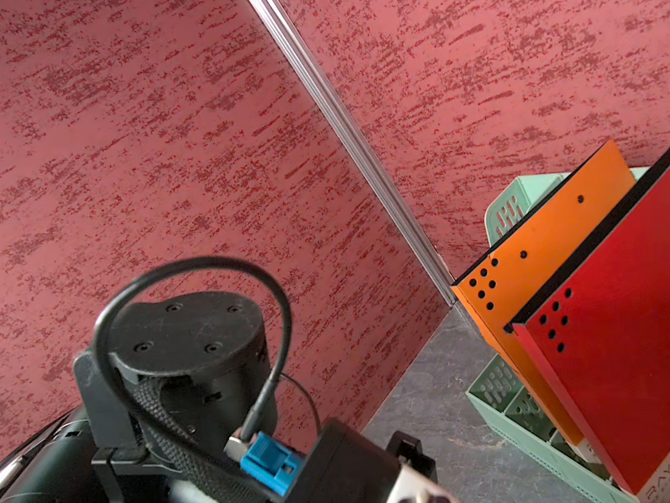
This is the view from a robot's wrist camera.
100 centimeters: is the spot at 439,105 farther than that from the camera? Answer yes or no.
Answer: no
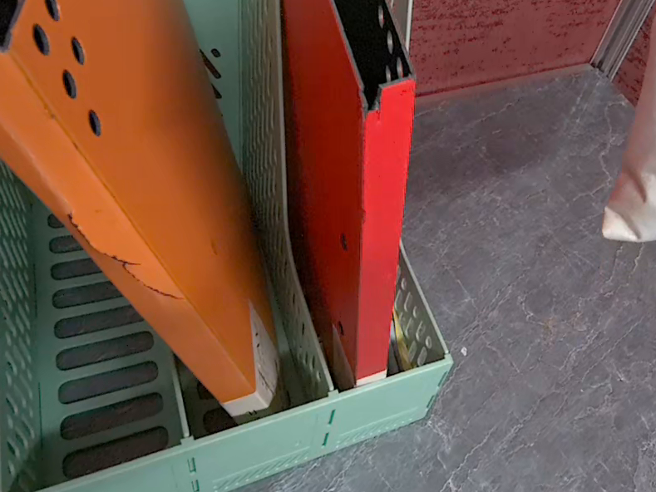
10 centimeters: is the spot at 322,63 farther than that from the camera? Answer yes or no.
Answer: yes
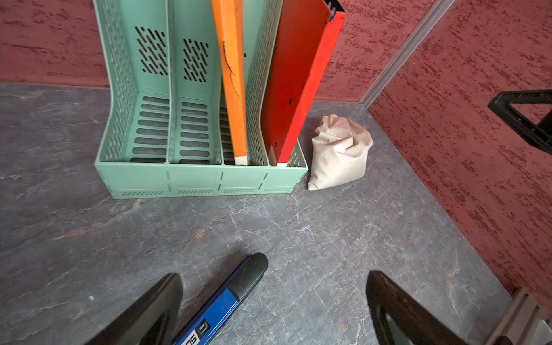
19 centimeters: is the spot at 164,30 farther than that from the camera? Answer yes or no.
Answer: yes
